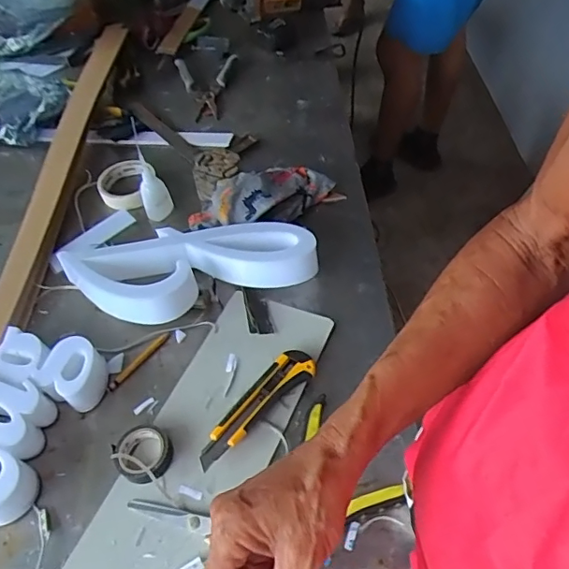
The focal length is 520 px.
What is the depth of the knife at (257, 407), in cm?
56.5
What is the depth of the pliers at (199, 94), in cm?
98.0
